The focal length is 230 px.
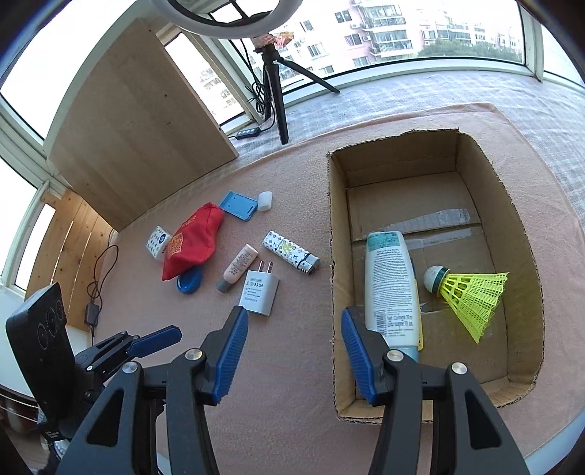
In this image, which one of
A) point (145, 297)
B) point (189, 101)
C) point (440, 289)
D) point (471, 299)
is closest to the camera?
point (471, 299)

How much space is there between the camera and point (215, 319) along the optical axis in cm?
28.5

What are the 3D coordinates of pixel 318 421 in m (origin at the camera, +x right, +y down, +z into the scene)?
(0.025, 0.167, 0.179)

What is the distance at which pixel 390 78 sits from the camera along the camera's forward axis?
365 millimetres

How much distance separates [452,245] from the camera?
191 mm

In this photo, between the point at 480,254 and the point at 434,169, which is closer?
the point at 480,254

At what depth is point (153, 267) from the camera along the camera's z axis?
16.12 inches

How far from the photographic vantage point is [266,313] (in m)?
0.245

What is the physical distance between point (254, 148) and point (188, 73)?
27.7cm

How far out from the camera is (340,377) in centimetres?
14.3

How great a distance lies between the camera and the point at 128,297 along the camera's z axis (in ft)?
1.371

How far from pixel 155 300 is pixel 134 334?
10.2cm

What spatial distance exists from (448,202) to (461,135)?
8.2cm

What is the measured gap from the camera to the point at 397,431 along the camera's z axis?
41 mm

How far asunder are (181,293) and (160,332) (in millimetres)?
167

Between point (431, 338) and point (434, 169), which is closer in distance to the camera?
point (431, 338)

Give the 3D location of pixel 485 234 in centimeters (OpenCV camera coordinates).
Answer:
(20.4, -2.0, 17.5)

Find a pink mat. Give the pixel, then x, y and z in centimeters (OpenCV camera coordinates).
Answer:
(285, 365), at (-0.9, 12.0, 22.0)
